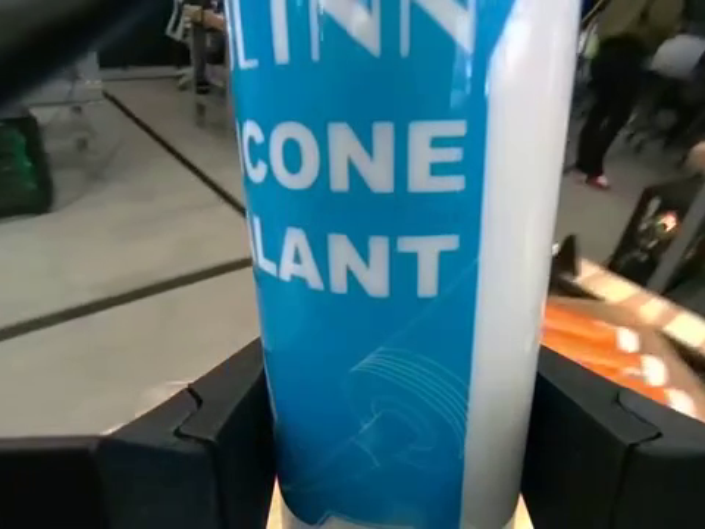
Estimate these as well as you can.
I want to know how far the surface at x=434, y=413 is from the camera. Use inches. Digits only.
2.7
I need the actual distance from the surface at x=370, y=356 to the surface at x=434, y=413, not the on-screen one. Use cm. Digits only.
1.3
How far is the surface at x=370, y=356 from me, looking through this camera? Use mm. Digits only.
66
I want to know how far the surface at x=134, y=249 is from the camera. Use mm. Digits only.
2473
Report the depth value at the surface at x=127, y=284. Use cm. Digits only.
220.0
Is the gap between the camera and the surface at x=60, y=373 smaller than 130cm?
No.
